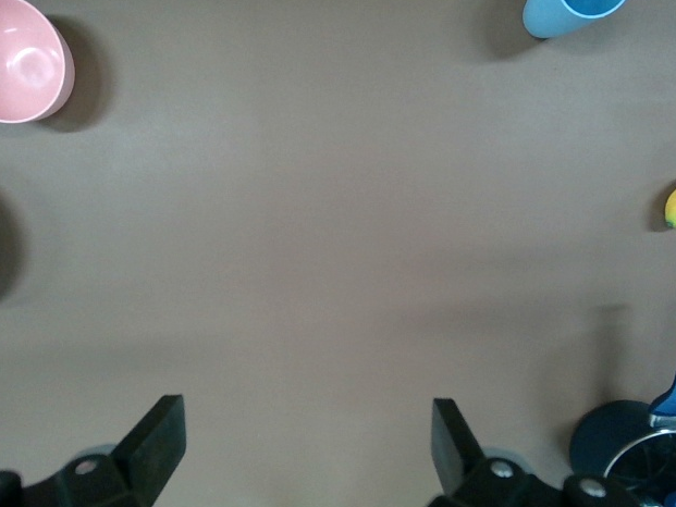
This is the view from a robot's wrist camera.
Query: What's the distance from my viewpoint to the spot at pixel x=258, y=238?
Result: About 0.562 m
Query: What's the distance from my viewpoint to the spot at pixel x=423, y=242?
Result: About 0.566 m
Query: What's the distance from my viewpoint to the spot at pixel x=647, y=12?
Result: About 0.520 m
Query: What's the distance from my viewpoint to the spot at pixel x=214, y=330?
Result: About 0.585 m
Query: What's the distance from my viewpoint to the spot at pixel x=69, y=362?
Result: About 0.592 m
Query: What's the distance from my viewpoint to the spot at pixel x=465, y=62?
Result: About 0.528 m
